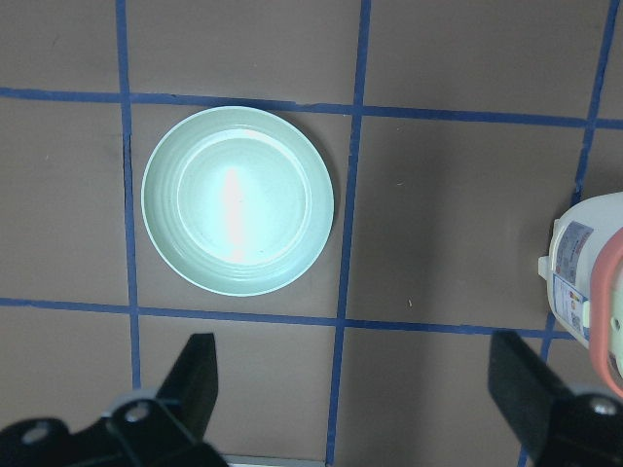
The distance from the camera to the point at (61,260) comes out to 508 mm.
The Euclidean distance from the rice cooker at pixel (595,244) to the point at (240,113) measures 357 mm.
Of the point at (91,432) and the rice cooker at pixel (595,244), the more remote from the camera is the rice cooker at pixel (595,244).
In camera coordinates, the point at (4,76) has a depth of 472 mm.
